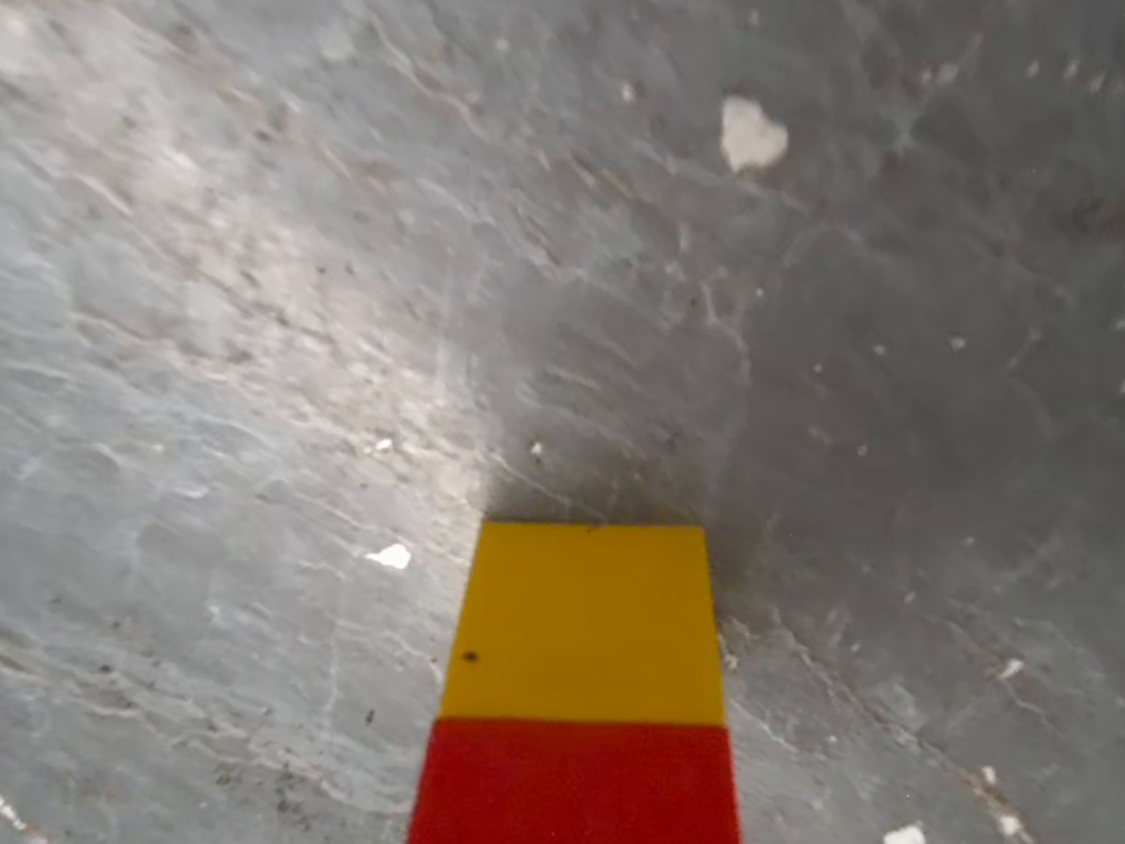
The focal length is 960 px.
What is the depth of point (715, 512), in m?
0.134
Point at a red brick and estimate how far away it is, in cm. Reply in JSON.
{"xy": [569, 843], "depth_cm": 9.3}
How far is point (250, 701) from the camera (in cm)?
15.5
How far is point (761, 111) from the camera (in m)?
0.109
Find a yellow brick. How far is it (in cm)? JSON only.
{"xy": [583, 626], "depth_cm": 11.7}
